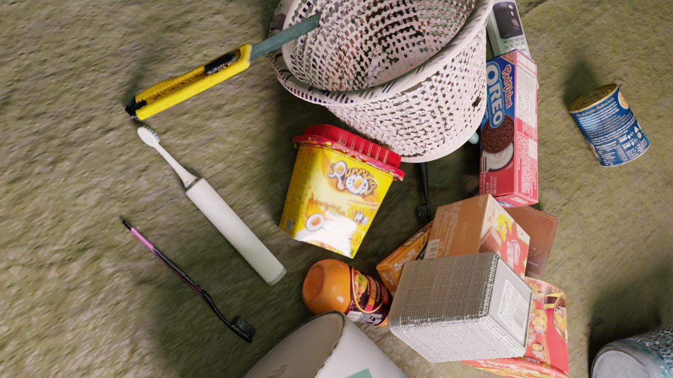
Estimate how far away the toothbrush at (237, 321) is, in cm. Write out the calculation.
Edges: (122, 223), (255, 334)
True size across the view ≈ 18.4 cm
Apparent size = √((255 − 122)² + (334 − 223)²) = 173 px
Focal length ≈ 480 px
Distance from the camera = focal length × true size ÷ apparent size = 480 × 18.4 ÷ 173 = 51.1 cm
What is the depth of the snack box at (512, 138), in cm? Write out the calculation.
Edges: (510, 51), (510, 207)
True size across the view ≈ 21.1 cm
Apparent size = 207 − 51 = 156 px
Distance from the camera = focal length × true size ÷ apparent size = 480 × 21.1 ÷ 156 = 64.9 cm
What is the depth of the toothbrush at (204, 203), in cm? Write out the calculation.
Edges: (141, 127), (279, 280)
True size across the view ≈ 22.4 cm
Apparent size = √((279 − 141)² + (280 − 127)²) = 206 px
Distance from the camera = focal length × true size ÷ apparent size = 480 × 22.4 ÷ 206 = 52.2 cm
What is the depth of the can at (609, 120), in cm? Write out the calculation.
Edges: (589, 91), (629, 161)
True size across the view ≈ 12.6 cm
Apparent size = √((629 − 589)² + (161 − 91)²) = 81 px
Distance from the camera = focal length × true size ÷ apparent size = 480 × 12.6 ÷ 81 = 74.7 cm
